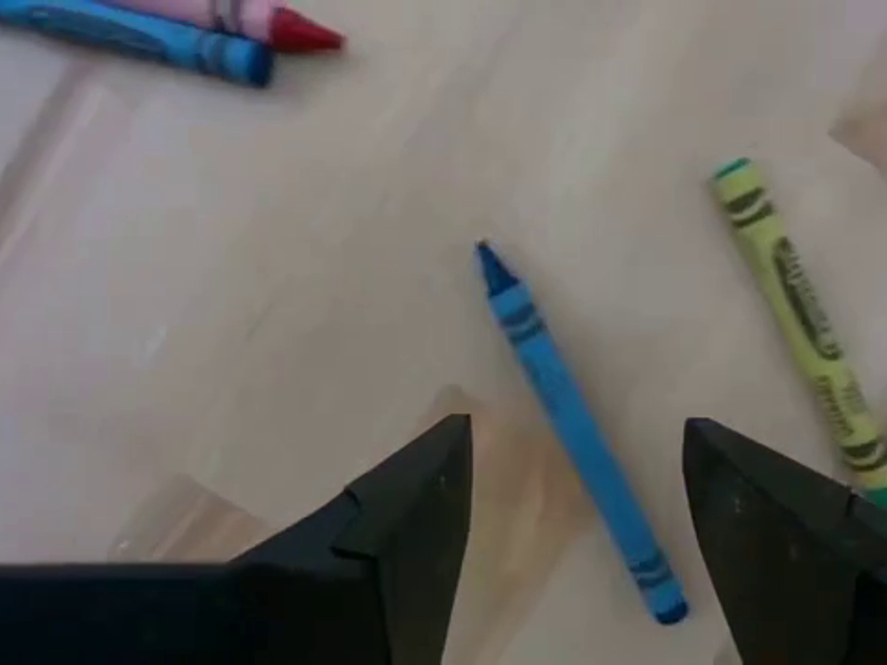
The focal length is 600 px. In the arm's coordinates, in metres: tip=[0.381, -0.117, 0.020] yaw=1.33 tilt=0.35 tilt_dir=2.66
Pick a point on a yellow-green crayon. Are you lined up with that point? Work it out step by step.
Yellow-green crayon: pixel (736, 183)
Spot straight below the gripper: (566, 426)
Gap right in the picture ≈ 0.037 m
Gap up in the picture ≈ 0.052 m
Picture right, in the arm's axes = (cos(yaw), sin(yaw)) = (cos(1.33), sin(1.33)) = (0.238, 0.971)
Picture up, in the arm's axes = (-sin(yaw), cos(yaw)) = (-0.971, 0.238)
Move = gap right × picture right + gap up × picture up = 0.037 × (0.238, 0.971) + 0.052 × (-0.971, 0.238) = (-0.042, 0.048) m
Target = tip + move = (0.381, -0.117) + (-0.042, 0.048) = (0.339, -0.069) m
Distance to move = √((-0.042)² + 0.048²) = 0.064 m
Lined up (within 0.02 m)? 0.064 ≥ 0.02, so no
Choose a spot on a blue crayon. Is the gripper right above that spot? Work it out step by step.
Blue crayon: pixel (510, 302)
Spot straight below the gripper: (566, 426)
Gap right in the picture ≈ -0.013 m
Gap up in the picture ≈ 0.027 m
Picture right, in the arm's axes = (cos(yaw), sin(yaw)) = (cos(1.33), sin(1.33)) = (0.238, 0.971)
Picture up, in the arm's axes = (-sin(yaw), cos(yaw)) = (-0.971, 0.238)
Move = gap right × picture right + gap up × picture up = -0.013 × (0.238, 0.971) + 0.027 × (-0.971, 0.238) = (-0.029, -0.006) m
Target = tip + move = (0.381, -0.117) + (-0.029, -0.006) = (0.352, -0.123) m
Distance to move = √((-0.029)² + (-0.006)²) = 0.030 m
Lined up (within 0.02 m)? 0.030 ≥ 0.02, so no
